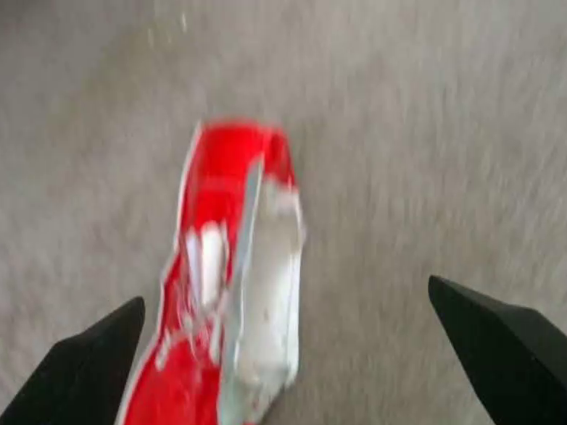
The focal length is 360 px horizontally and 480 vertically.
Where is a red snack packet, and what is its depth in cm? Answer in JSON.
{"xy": [191, 379], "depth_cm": 18.1}
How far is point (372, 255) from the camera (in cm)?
22.0
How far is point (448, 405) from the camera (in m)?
0.194
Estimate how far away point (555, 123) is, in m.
0.231
